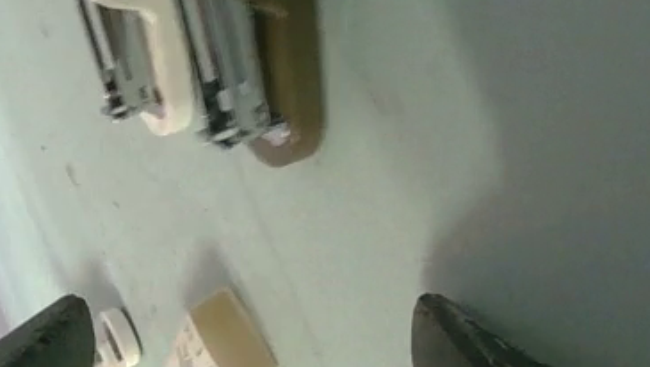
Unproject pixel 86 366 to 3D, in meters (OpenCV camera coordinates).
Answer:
(-0.044, 0.034, 0.136)

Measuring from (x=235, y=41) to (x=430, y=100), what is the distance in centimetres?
4.3

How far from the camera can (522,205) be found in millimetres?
125

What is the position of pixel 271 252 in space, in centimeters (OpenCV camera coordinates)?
(-1.5, 1.8, 20.4)

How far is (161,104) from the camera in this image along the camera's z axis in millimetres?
211

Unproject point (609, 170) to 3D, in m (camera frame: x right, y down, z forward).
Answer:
(0.039, -0.002, 0.109)

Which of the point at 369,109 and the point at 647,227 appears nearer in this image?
the point at 647,227

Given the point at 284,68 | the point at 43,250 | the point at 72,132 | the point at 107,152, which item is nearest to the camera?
the point at 284,68

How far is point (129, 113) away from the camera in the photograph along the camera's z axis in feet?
0.713

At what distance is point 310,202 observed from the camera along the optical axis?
0.587ft

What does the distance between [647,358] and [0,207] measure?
53.0cm

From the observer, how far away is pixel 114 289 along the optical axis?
0.355 meters

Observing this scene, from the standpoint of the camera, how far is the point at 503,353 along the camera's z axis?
0.110m

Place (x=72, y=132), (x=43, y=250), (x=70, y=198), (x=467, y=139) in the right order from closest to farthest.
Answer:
(x=467, y=139)
(x=72, y=132)
(x=70, y=198)
(x=43, y=250)

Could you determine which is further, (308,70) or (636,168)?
(308,70)

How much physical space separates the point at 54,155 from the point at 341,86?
25.2 centimetres

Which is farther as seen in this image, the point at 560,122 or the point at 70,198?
the point at 70,198

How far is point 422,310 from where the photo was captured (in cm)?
14.1

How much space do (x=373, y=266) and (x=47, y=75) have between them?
0.222 metres

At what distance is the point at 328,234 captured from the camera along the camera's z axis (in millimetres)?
177

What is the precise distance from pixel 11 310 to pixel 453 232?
0.669m

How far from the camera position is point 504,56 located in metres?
0.118

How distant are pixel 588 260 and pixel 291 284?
98mm
